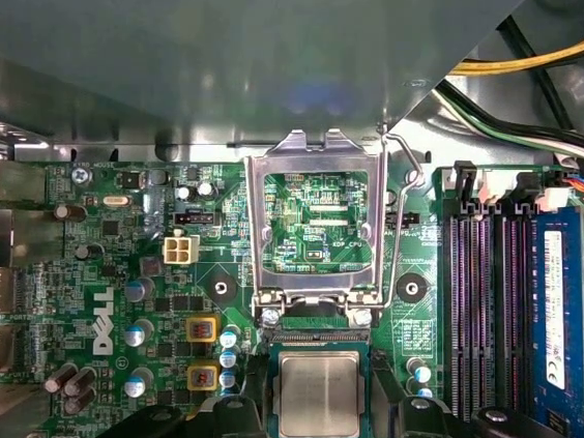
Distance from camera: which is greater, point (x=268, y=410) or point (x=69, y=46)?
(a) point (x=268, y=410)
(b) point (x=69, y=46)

(a) point (x=268, y=410)

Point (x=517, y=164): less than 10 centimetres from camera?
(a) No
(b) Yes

(a) No

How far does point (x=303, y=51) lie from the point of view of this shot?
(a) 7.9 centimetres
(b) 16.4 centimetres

(a) 7.9 centimetres

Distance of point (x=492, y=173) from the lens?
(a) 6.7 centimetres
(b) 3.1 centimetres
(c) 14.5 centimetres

(c) 14.5 centimetres

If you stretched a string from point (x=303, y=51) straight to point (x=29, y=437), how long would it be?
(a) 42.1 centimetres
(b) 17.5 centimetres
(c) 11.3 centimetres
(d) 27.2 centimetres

(b) 17.5 centimetres

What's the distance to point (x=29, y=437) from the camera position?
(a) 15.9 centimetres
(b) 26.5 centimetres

(a) 15.9 centimetres

